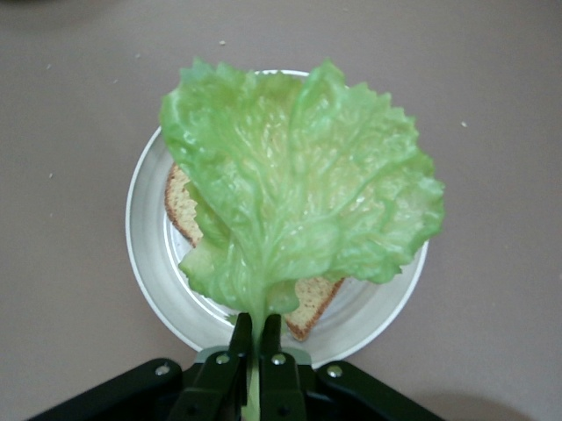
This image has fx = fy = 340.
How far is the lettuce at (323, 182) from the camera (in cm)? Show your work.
True span ≈ 9.7 cm
Edges: (196, 200), (433, 167)
Apparent span = sqrt((433 - 196)^2 + (200 - 167)^2) = 239 px
Distance = focal length * true span / apparent span = 340 * 9.7 / 239 = 13.8 cm
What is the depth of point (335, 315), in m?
0.229
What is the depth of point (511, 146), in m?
0.251
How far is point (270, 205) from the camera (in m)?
0.126
